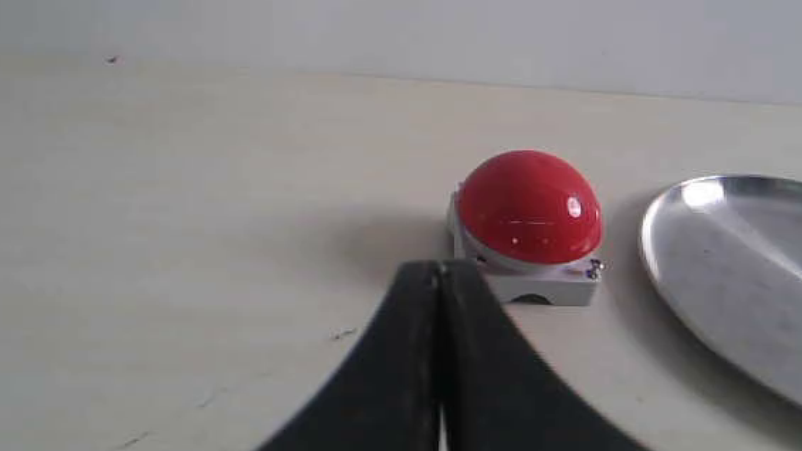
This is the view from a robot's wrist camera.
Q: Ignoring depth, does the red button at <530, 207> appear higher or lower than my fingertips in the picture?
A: higher
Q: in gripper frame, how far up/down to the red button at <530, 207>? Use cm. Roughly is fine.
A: down by 11
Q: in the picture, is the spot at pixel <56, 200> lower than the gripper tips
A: no
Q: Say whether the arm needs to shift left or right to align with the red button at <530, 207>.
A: right
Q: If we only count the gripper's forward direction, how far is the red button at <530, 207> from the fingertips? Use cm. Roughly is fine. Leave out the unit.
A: 25
